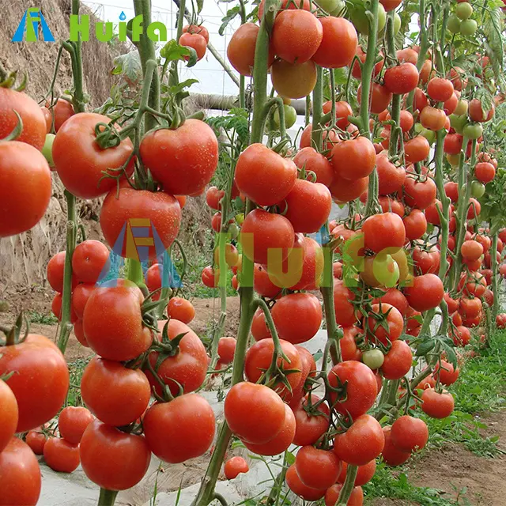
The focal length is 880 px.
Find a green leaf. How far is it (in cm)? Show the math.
Pixel: (129, 66)
Edges: (116, 56), (141, 77)
Size in pixels = √((141 − 116)² + (77 − 56)²) = 33 px
Physical size ≈ 4.9 cm
Depth = focal length × physical size / size in pixels = 880 × 4.9 / 33 = 130.7 cm
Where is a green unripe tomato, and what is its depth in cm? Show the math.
Pixel: (49, 149)
Edges: (49, 134), (50, 166)
Size in pixels = √((50 − 49)² + (166 − 134)²) = 32 px
Physical size ≈ 3.6 cm
Depth = focal length × physical size / size in pixels = 880 × 3.6 / 32 = 99.0 cm
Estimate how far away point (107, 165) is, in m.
0.85
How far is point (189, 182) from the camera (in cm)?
86.6
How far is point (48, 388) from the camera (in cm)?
76.8
